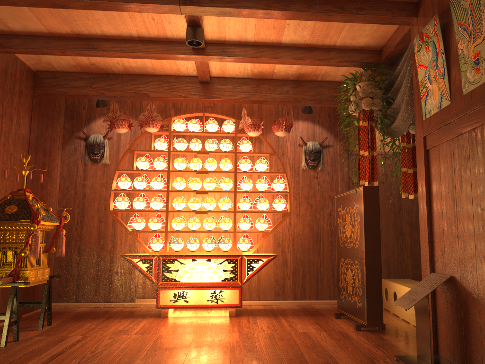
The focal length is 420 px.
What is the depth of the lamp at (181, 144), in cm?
469.2
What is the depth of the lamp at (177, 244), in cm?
453.5
